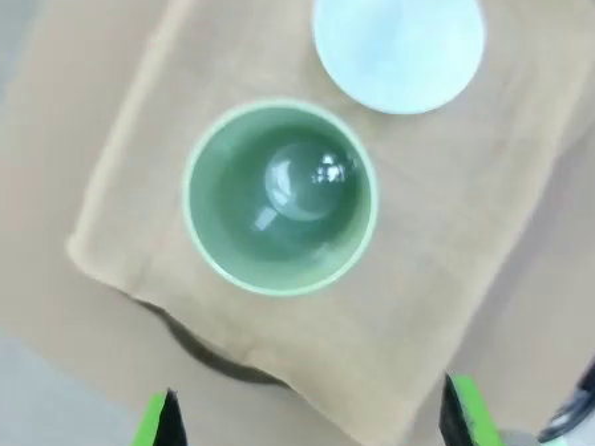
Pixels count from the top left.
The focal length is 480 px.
Estimate the camera's range to the green cup near 279,197. (Unit: inches)
Answer: 14.5 in
Point 47,21: less than 8 in from camera? Yes or no?
Answer: no
depth from camera for point 416,445
(Unit: inches)
Answer: 15.9 in
How far does the camera sit from point 509,175? (Unit: inches)
Answer: 13.6 in
Ranking point 430,392 and point 551,28 by distance from the camera, which comes out farther?
Answer: point 430,392
Depth of point 408,77 from the viewer? (Unit: inches)
Answer: 11.9 in
what is distance of point 302,170 to the camera
(Unit: inches)
Answer: 14.2 in
